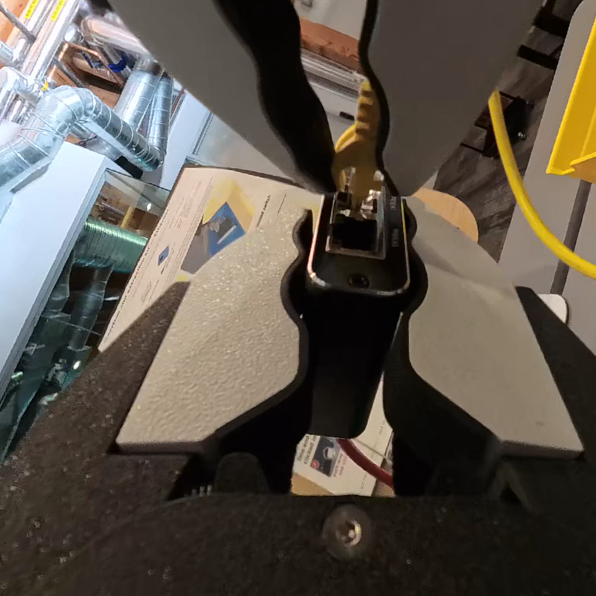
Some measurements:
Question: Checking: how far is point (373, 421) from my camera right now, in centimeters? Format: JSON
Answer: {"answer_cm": 42.9}

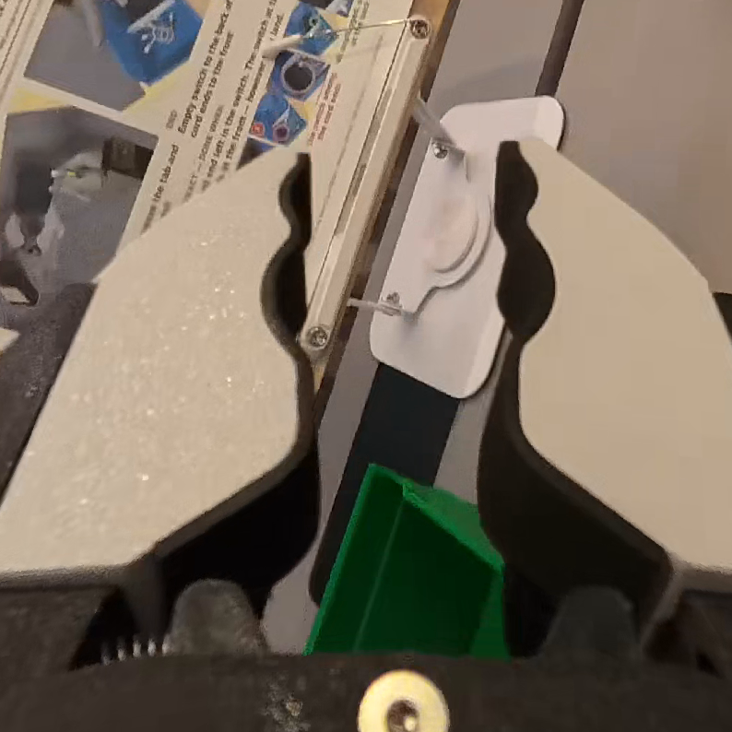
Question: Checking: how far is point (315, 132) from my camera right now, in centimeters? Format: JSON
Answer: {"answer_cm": 42.1}

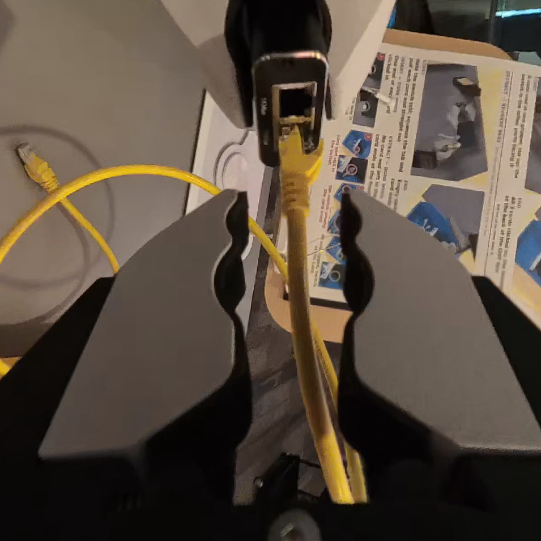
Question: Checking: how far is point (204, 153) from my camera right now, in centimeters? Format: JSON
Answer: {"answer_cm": 54.7}

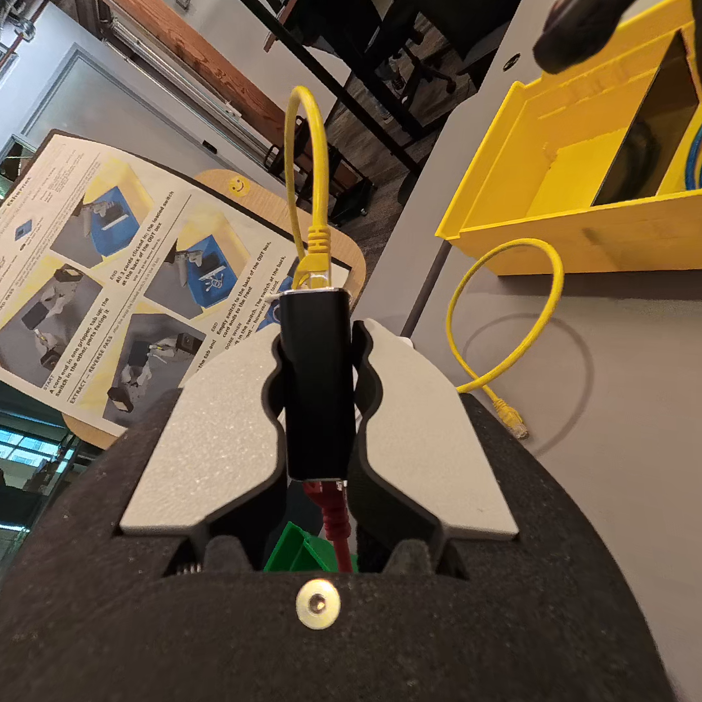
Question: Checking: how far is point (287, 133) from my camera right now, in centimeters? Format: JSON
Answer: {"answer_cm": 18.9}

